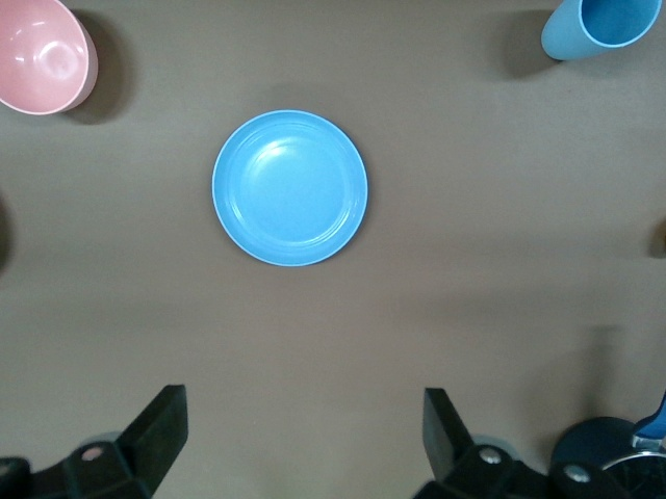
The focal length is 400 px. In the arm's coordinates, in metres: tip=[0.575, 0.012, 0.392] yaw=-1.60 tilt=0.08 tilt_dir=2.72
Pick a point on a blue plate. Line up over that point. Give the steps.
Blue plate: at (289, 181)
Spot straight below the gripper: (333, 242)
Gap right in the image ≈ -0.056 m
Gap up in the image ≈ 0.079 m
Image right, in the arm's axes = (cos(yaw), sin(yaw)) = (cos(-1.60), sin(-1.60)) = (-0.029, -1.000)
Image up, in the arm's axes = (-sin(yaw), cos(yaw)) = (1.000, -0.029)
Move = gap right × image right + gap up × image up = -0.056 × (-0.029, -1.000) + 0.079 × (1.000, -0.029) = (0.081, 0.054) m
New position = tip + move = (0.575, 0.012) + (0.081, 0.054) = (0.656, 0.066) m
Length of the move = √(0.081² + 0.054²) = 0.097 m
Lined up before the move (within 0.02 m)? 0.097 ≥ 0.02, so no
